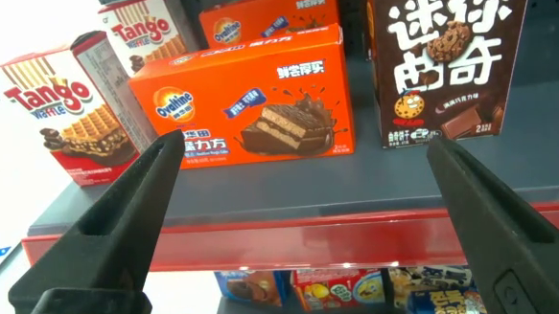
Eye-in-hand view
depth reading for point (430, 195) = 8.5 inches.
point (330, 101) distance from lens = 9.7 inches.
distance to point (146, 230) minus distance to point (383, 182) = -5.5 inches.
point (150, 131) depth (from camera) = 11.7 inches.
